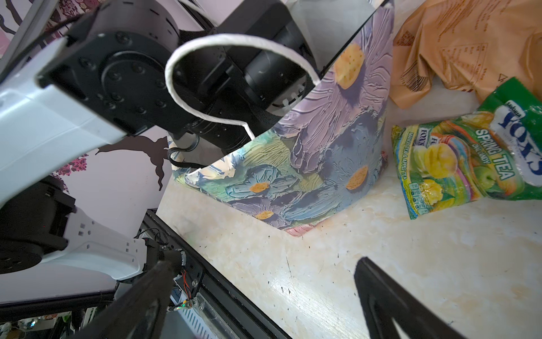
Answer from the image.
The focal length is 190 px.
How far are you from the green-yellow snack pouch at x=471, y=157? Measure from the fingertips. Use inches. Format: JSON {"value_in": 11.4}
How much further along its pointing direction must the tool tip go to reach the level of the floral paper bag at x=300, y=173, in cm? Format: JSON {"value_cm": 8.6}
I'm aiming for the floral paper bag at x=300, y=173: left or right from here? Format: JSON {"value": "right"}
